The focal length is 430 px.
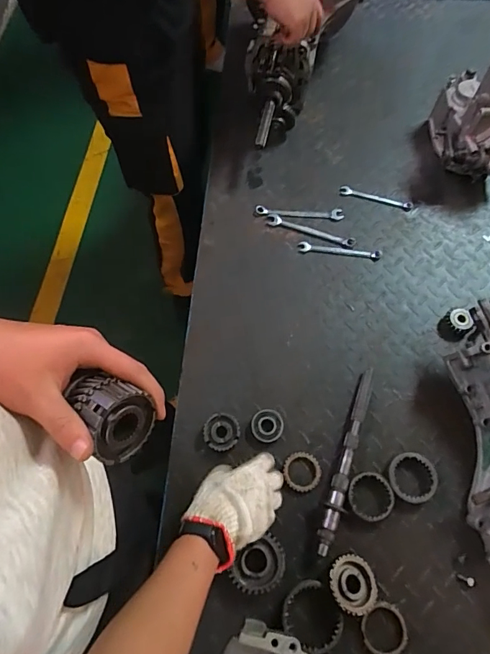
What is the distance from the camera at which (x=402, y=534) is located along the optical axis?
2.080 ft

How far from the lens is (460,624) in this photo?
596 millimetres

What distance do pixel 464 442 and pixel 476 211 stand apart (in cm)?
46.2

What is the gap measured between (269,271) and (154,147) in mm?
407

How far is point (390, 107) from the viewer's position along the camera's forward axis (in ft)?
3.109

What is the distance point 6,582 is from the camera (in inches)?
9.31

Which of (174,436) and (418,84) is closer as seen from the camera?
(174,436)

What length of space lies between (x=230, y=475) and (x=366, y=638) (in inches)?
11.49

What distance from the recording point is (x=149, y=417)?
1.122ft

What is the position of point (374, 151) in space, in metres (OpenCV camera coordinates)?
(0.276, -0.373, 0.891)

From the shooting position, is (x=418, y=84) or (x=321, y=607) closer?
(x=321, y=607)

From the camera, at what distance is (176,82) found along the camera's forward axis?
0.824m

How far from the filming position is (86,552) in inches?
14.94

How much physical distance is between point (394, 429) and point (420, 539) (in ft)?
0.519

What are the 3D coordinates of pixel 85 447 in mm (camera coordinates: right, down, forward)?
(-107, 80, 288)

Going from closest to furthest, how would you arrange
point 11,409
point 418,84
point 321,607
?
point 11,409 < point 321,607 < point 418,84

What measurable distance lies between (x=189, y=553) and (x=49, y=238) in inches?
67.47

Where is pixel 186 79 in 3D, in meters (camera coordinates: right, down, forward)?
(-0.116, -0.487, 0.821)

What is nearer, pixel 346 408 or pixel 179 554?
pixel 179 554

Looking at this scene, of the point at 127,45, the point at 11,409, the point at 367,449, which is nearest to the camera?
the point at 11,409

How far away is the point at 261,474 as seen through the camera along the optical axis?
1.871 ft

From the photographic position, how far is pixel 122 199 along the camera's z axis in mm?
1566

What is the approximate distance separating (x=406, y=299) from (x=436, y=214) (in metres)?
0.204
